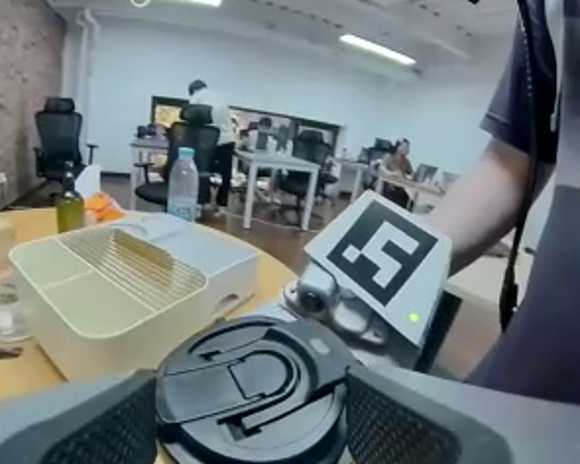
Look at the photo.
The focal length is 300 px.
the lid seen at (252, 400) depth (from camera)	0.11 metres
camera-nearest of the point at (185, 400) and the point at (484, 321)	the point at (185, 400)
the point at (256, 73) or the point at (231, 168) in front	the point at (231, 168)
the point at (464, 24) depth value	3.22 metres
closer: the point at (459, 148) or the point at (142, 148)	the point at (142, 148)
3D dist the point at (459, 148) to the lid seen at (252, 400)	4.82 metres
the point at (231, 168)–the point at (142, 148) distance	1.03 metres
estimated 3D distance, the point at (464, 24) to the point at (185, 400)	4.81 metres
